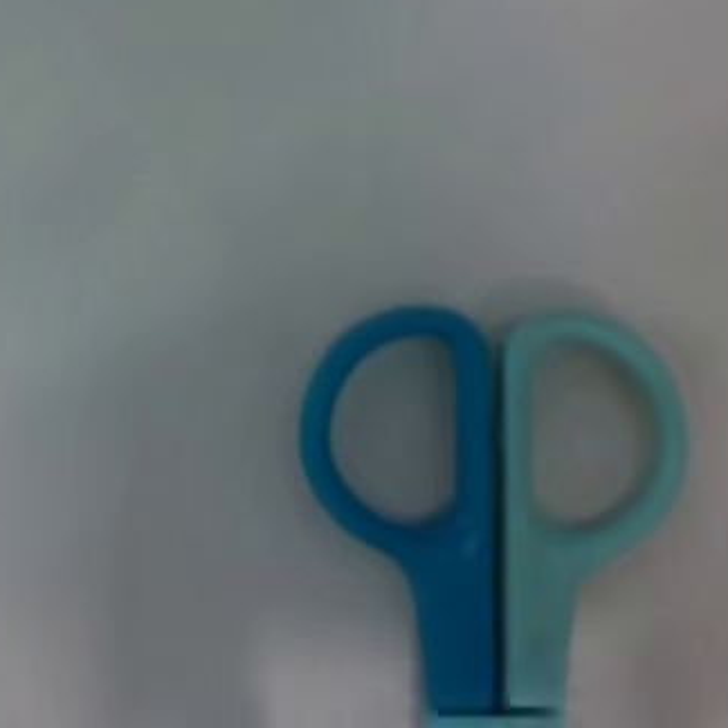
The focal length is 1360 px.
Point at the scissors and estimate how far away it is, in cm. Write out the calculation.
Pixel: (493, 569)
Opposite edges: (333, 517), (661, 517)
Span in pixels = 661 - 333 = 328 px
Actual span ≈ 4.5 cm
Depth = focal length × actual span / span in pixels = 1360 × 4.5 / 328 = 18.7 cm
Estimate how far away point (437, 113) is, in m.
0.196
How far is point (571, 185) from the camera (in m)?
0.195
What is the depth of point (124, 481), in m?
0.191
